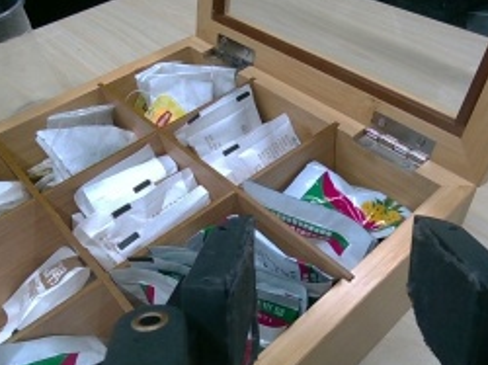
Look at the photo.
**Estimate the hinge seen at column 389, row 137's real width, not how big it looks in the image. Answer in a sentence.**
The estimated width of the hinge seen at column 389, row 137 is 1.9 cm.

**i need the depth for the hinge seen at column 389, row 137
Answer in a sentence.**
The distance from the camera to the hinge seen at column 389, row 137 is 22.3 cm.

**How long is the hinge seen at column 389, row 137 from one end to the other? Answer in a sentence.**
Measured end to end, the hinge seen at column 389, row 137 is approximately 3.7 cm.

